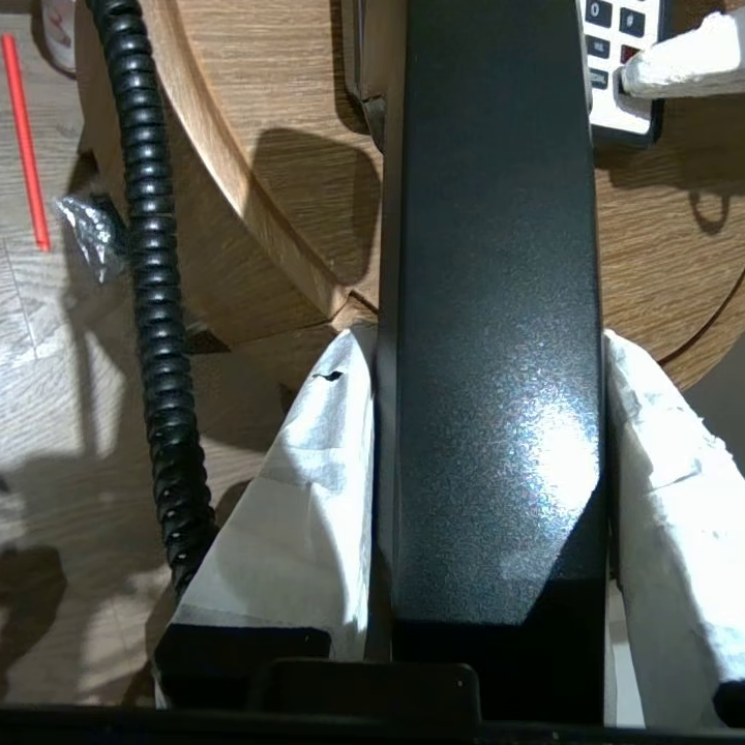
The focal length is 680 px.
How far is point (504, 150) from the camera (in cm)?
11.1
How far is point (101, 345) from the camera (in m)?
0.85
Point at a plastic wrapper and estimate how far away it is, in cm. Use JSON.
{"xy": [86, 208], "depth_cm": 85.6}
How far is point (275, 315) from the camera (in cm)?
31.0
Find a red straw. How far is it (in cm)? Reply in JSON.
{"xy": [8, 39], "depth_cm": 82.4}
